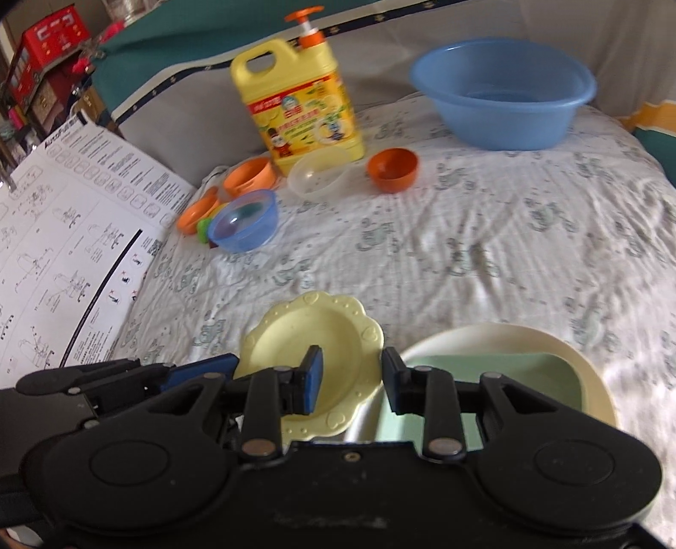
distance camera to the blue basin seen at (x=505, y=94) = 436 millimetres
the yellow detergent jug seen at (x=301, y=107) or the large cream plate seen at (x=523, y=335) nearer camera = the large cream plate
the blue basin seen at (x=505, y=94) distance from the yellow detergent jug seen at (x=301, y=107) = 356 millimetres
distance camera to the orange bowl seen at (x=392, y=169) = 396 millimetres
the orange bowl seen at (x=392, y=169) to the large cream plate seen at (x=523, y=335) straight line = 275 millimetres
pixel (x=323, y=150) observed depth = 449 millimetres
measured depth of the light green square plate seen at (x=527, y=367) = 187 millimetres
